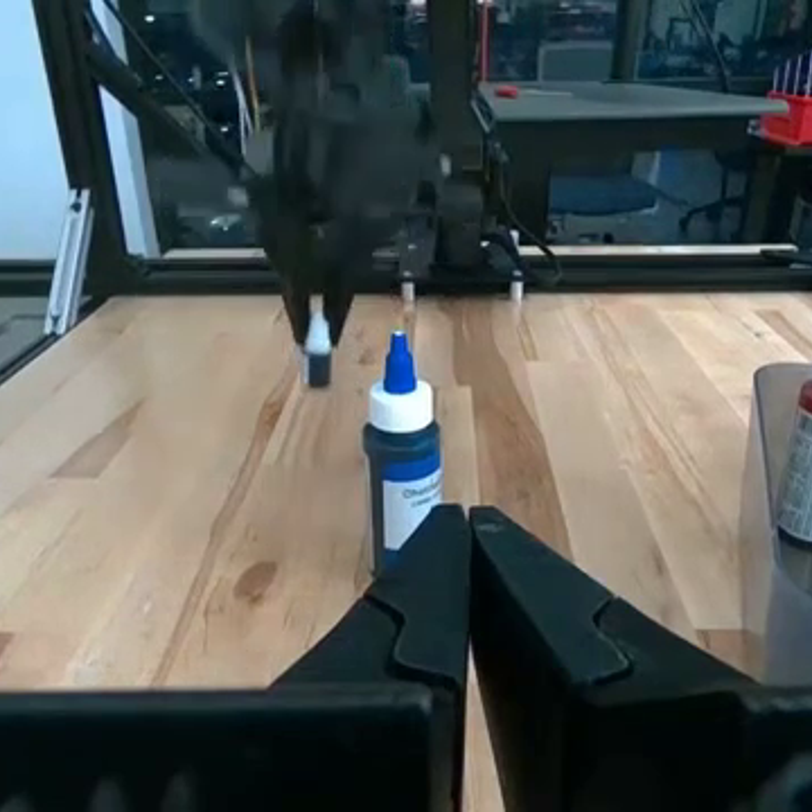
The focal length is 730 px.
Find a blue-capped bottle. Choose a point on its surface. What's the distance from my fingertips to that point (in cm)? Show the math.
Where the fingertips would meet: at (470, 533), depth ~ 10.9 cm
Blue-capped bottle: at (402, 429), depth ~ 30.8 cm
Ahead = object depth - fingertip depth = 30.8 - 10.9 = 19.9 cm
Right of the fingertips ~ -0.9 cm
Down from the fingertips ~ -1.0 cm
Distance = sqrt(ahead**2 + right**2 + down**2) = sqrt(19.9**2 + (-0.9)**2 + (-1.0)**2) = 19.9 cm
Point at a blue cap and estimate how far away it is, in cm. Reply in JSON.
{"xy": [398, 384], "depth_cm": 30.7}
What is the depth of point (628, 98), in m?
1.18
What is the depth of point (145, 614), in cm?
33.1
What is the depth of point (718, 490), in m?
0.41
